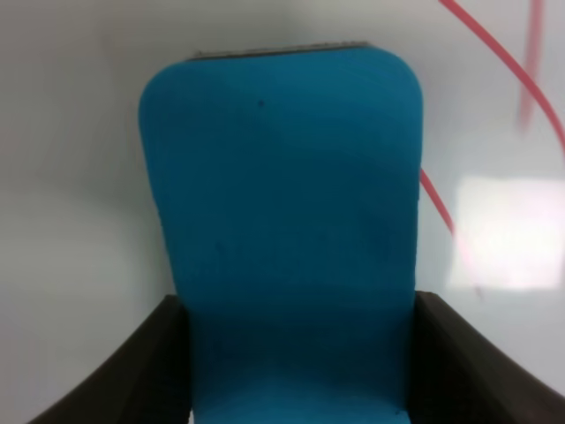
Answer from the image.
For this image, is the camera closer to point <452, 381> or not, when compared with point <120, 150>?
Yes.
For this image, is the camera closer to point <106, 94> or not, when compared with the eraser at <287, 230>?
No.
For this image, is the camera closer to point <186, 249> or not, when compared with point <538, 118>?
Yes.
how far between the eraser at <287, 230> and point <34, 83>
0.101 meters
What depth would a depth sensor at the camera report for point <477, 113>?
0.162 meters or so.
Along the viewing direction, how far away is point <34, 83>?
That's 0.163 meters.
